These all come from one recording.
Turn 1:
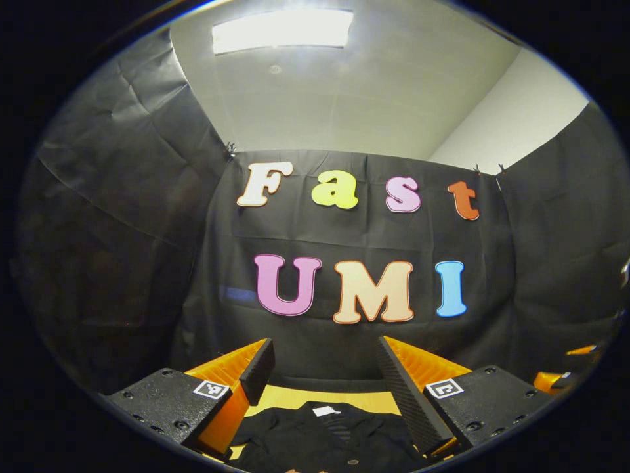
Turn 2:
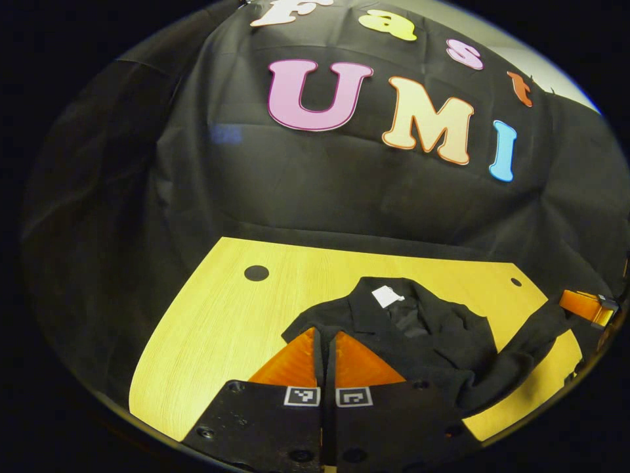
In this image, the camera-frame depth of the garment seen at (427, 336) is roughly 0.284 m.
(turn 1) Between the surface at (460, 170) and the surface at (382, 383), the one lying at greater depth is the surface at (460, 170).
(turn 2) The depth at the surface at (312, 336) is 0.128 m.
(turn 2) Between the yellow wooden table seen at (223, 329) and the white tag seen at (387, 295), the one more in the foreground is the yellow wooden table.
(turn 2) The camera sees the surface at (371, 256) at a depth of 0.529 m.
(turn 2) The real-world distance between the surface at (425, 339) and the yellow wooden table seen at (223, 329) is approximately 0.330 m.
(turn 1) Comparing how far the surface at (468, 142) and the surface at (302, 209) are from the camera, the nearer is the surface at (302, 209).
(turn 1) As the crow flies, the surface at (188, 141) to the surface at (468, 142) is 2.014 m.
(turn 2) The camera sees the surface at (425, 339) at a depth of 0.275 m.
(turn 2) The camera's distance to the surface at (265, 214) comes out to 0.663 m.
